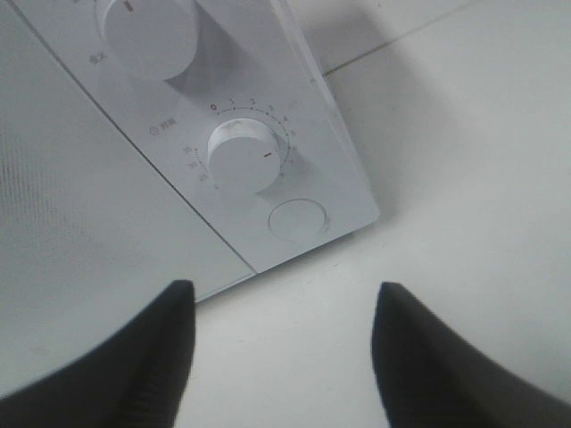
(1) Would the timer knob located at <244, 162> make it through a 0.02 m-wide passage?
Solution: nope
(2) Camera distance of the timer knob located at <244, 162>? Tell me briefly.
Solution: The timer knob located at <244, 162> sits about 0.218 m away.
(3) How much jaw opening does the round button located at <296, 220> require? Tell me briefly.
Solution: 0.035 m wide.
